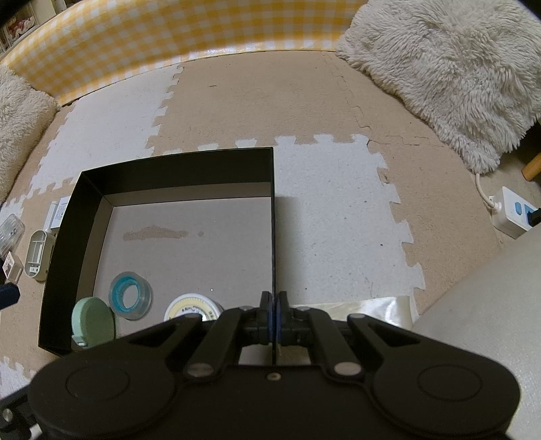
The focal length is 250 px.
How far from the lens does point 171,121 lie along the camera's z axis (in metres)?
0.318

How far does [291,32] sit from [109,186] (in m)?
0.434

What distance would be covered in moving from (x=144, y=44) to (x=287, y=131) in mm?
380

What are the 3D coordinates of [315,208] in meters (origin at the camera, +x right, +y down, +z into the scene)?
(0.039, -0.026, 0.245)

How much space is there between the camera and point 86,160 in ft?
0.980

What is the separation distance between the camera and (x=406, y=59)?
0.261 metres

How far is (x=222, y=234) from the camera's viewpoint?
0.761 ft

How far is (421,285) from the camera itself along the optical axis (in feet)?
0.681

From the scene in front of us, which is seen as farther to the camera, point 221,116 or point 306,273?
point 221,116

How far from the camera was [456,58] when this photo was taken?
7.81 inches

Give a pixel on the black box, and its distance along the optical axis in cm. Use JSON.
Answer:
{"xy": [176, 169], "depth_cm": 20.7}

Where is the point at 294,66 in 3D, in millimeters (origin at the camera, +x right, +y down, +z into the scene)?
(32, -299, 375)

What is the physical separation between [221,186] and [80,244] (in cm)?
15.7

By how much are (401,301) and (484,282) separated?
78mm

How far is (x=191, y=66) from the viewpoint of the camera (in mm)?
396

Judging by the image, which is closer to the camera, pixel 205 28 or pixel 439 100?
pixel 439 100

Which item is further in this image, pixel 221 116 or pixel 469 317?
pixel 221 116

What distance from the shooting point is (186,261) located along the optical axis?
0.727ft
